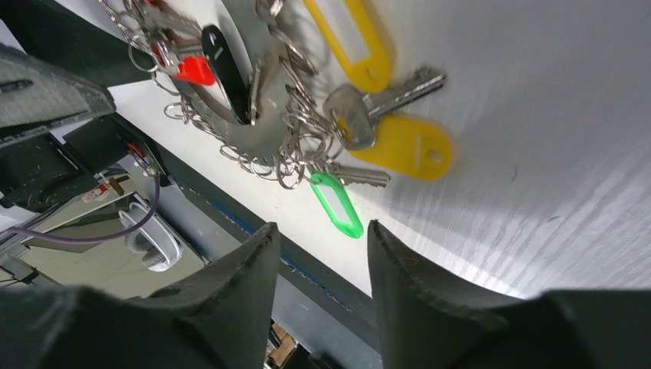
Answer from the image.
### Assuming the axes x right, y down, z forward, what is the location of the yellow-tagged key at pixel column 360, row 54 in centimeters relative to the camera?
[1.1, -4.3, 10.8]

